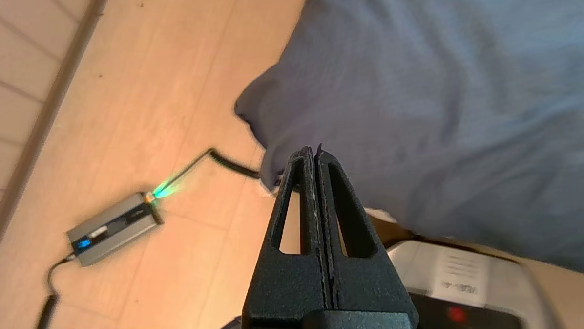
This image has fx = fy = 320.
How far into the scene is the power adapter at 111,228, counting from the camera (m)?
0.927 m

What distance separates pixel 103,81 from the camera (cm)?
102.4 cm

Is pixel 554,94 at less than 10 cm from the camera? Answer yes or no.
No

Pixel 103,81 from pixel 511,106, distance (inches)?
44.0 in

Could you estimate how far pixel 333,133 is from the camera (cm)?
34.7 cm

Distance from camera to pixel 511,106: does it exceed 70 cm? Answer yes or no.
No

